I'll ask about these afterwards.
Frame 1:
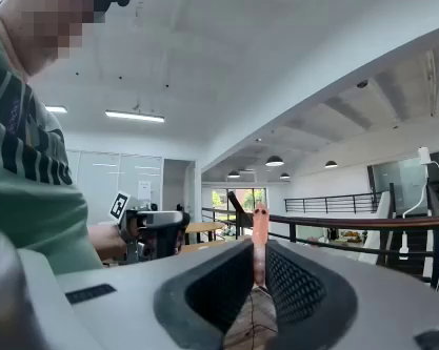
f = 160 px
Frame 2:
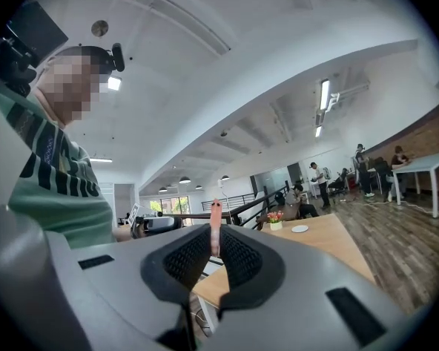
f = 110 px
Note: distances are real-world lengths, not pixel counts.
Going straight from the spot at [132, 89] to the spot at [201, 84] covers 5.4 ft.
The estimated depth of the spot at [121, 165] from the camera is 12.8 ft.
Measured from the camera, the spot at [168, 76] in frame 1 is 10.2 ft away.
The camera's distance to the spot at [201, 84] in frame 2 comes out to 5.6 ft.
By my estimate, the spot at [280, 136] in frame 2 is 17.3 ft from the camera.
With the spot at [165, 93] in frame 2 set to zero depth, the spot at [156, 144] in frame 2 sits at 2.8 ft.
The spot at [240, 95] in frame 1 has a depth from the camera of 8.9 ft.
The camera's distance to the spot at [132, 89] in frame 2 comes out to 5.7 ft.
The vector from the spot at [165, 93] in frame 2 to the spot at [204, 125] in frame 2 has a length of 5.6 ft.
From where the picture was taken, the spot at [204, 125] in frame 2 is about 5.2 ft away.
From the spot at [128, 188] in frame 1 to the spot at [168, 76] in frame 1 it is 9.1 ft.
